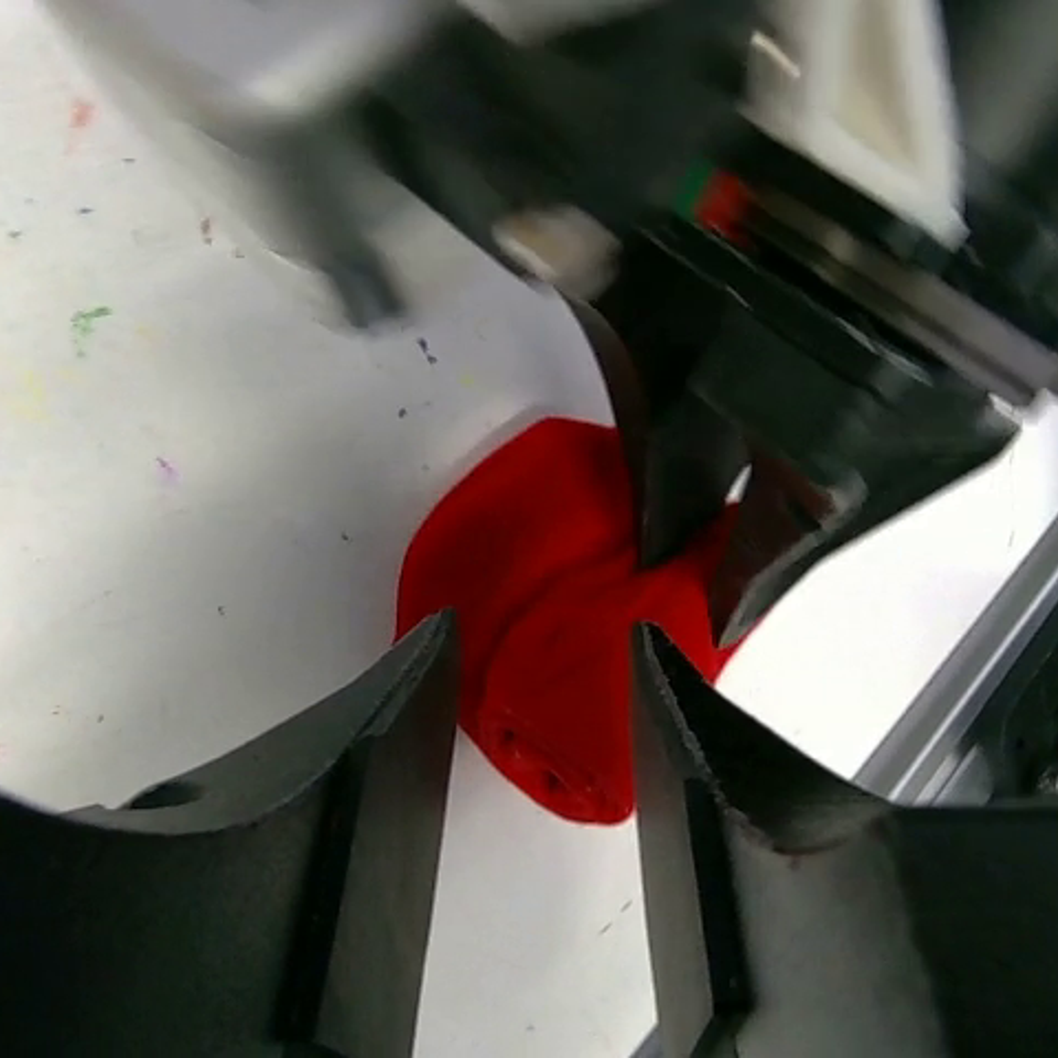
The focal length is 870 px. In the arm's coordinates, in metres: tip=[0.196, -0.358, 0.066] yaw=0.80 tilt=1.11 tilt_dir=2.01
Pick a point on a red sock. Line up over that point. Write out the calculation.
Red sock: at (523, 549)
Going straight down, the gripper lands at: (409, 634)
Error right in the picture ≈ 0.022 m
Error up in the picture ≈ 0.019 m
Picture right, in the arm's axes = (cos(yaw), sin(yaw)) = (cos(0.80), sin(0.80)) = (0.697, 0.717)
Picture up, in the arm's axes = (-sin(yaw), cos(yaw)) = (-0.717, 0.697)
Move = error right * picture right + error up * picture up = 0.022 * (0.697, 0.717) + 0.019 * (-0.717, 0.697) = (0.002, 0.029) m
New position = tip + move = (0.196, -0.358) + (0.002, 0.029) = (0.198, -0.329) m
Length of the move = sqrt(0.002^2 + 0.029^2) = 0.029 m
Lined up to begin with (within 0.02 m)? 0.029 >= 0.02, so no
